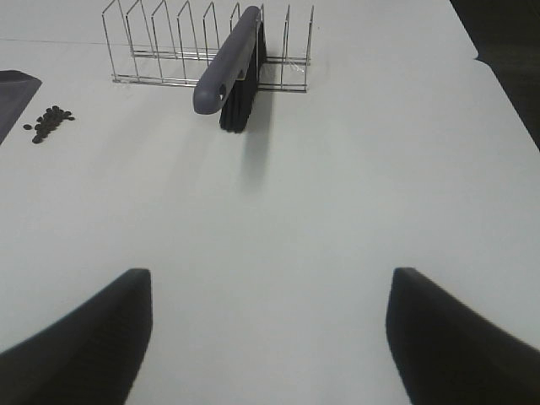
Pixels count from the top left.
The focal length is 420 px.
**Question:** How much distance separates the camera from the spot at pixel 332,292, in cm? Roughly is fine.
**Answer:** Estimated at 40 cm.

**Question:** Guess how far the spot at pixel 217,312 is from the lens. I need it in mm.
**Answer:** Around 389 mm.

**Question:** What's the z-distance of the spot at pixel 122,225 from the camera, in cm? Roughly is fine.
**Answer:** Somewhere near 46 cm.

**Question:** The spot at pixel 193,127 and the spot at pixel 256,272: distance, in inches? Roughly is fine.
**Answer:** Roughly 10 in in a straight line.

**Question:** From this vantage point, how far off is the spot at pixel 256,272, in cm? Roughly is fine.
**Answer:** Looks like 42 cm.

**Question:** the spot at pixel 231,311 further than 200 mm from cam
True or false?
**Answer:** True

